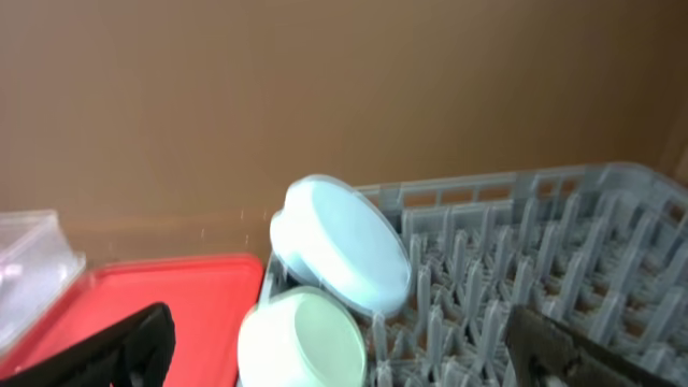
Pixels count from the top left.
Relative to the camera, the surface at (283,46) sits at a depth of 54 centimeters.
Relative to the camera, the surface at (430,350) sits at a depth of 35 centimeters.
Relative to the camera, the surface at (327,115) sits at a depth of 59 centimeters.
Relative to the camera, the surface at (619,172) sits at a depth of 47 centimeters.
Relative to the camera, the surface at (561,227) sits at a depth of 48 centimeters.
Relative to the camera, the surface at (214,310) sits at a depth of 46 centimeters.
